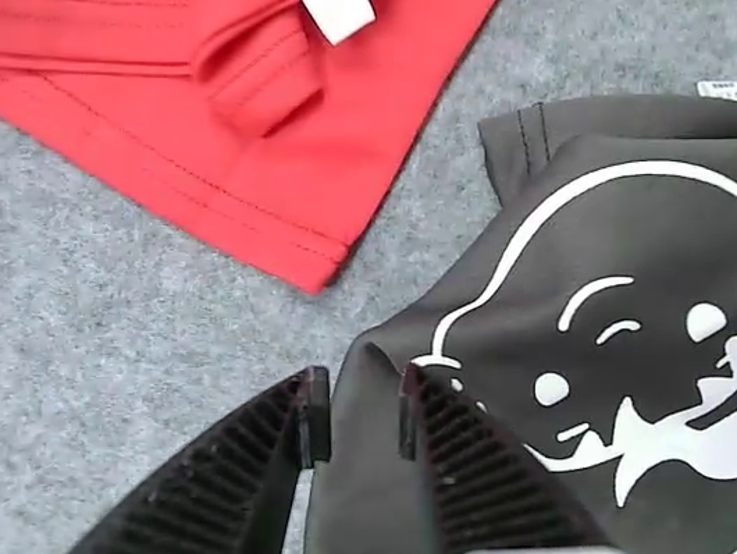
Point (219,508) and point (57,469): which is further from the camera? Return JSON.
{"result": "point (57,469)"}

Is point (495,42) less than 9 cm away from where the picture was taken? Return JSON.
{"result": false}

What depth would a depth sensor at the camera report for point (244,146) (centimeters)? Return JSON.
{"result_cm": 19}

